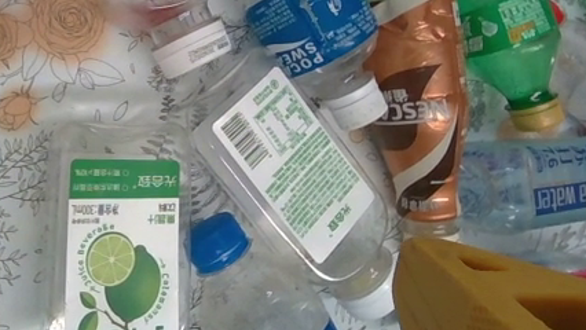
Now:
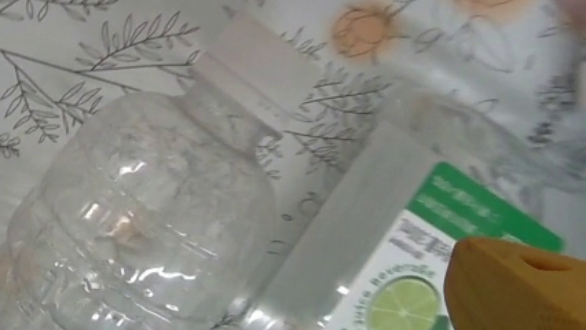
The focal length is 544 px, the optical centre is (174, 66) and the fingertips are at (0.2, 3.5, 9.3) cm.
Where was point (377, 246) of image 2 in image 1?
[67, 230]
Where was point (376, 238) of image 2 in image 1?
[66, 226]
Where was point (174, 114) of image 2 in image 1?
out of view
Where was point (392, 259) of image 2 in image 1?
[83, 232]
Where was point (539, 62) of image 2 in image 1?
[139, 65]
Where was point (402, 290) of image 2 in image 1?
[102, 246]
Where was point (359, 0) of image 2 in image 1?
[1, 93]
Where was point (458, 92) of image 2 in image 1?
[100, 110]
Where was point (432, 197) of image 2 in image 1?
[81, 182]
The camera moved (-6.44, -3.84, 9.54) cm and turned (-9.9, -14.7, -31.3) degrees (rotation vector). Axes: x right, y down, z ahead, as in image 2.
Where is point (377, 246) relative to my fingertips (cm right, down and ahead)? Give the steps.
Same point in image 1: (67, 230)
Lens distortion: small
Corrected for the turn = (67, 230) rotated by (9.9, 14.7, 31.3) degrees = (162, 94)
Parallax in x = 162 − 377 = -215 px
Pixels from centre = 162 − 174 = -12 px
Depth = (focal length × move right − pixels from centre × move ahead) / parallax = (544 × (-6.44) − (-12) × 9.54) / (-215) = (-3503.36 − (-114.48)) / (-215) = -3388.88 / (-215) = 15.8 cm
Right of the camera = (x − centre x) × depth / focal length = (377 − 174) × 15.8 / 544 = 5.9 cm
Down from the camera = (y − centre y) × depth / focal length = (246 − 66) × 15.8 / 544 = 5.2 cm
Offset = (right, down, depth) − fingertips = (5.9, 5.2, 15.8) − (0.2, 3.5, 9.3) = (5.7, 1.7, 6.5) cm
Between the fingers? no
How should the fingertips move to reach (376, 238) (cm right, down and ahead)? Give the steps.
Same point in image 1: (66, 226)
Lens distortion: small
Corrected for the turn = (66, 226) rotated by (9.9, 14.7, 31.3) degrees = (163, 91)
Parallax in x = 163 − 376 = -213 px
Pixels from centre = 163 − 174 = -11 px
Depth = (focal length × move right − pixels from centre × move ahead) / parallax = (544 × (-6.44) − (-11) × 9.54) / (-213) = (-3503.36 − (-104.94)) / (-213) = -3398.42 / (-213) = 16.0 cm
Right of the camera = (x − centre x) × depth / focal length = (376 − 174) × 16.0 / 544 = 5.9 cm
Down from the camera = (y − centre y) × depth / focal length = (238 − 66) × 16.0 / 544 = 5.1 cm
Offset = (right, down, depth) − fingertips = (5.9, 5.1, 16.0) − (0.2, 3.5, 9.3) = (5.7, 1.6, 6.7) cm
Between the fingers? no
